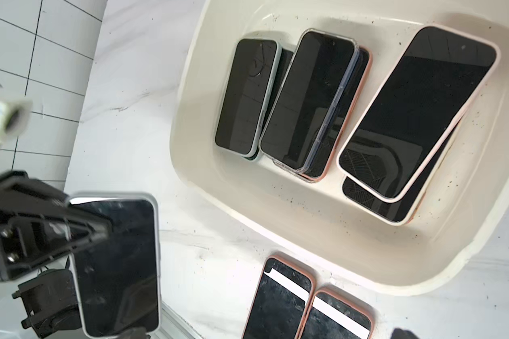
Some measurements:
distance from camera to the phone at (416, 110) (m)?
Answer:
0.255 m
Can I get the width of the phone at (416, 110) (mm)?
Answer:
75 mm
